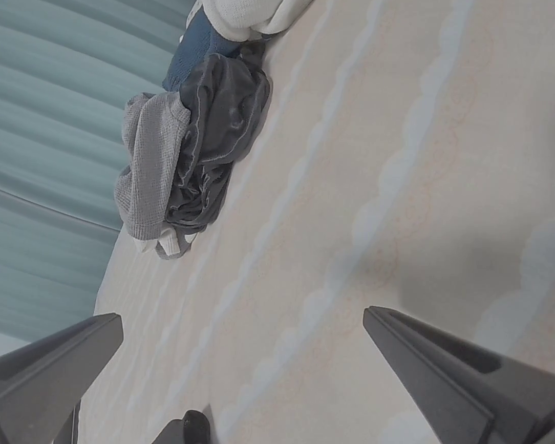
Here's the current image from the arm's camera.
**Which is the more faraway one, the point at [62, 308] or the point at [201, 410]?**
The point at [62, 308], it's more distant.

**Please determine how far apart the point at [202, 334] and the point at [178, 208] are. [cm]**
Just about 13.5cm.

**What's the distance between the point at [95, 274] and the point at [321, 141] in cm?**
Somewhere around 214.3cm.

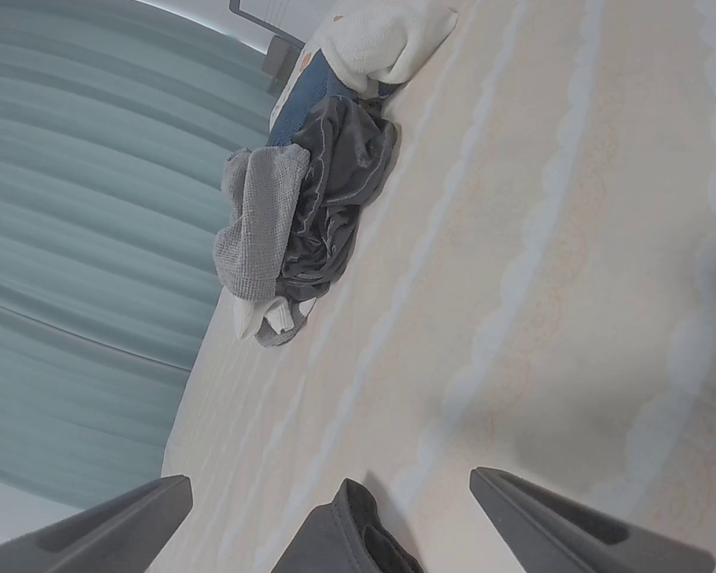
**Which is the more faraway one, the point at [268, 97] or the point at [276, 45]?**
The point at [268, 97], it's more distant.

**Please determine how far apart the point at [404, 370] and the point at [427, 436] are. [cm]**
Just about 4.1cm.

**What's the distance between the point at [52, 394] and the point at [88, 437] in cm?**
Somewhere around 38.6cm.

